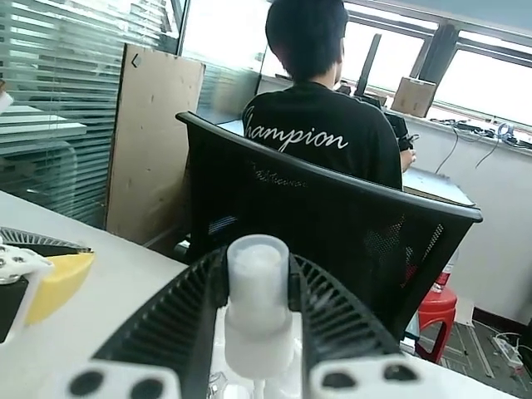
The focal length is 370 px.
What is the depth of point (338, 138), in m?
0.771
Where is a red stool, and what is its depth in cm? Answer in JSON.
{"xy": [438, 307], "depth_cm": 152.3}
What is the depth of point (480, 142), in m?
2.009
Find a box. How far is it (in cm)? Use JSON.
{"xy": [414, 95], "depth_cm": 198.0}
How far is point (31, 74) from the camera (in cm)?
102.3
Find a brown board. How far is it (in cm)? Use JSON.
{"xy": [160, 82], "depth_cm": 143.8}
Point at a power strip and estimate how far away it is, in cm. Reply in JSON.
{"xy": [510, 353], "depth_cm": 197.5}
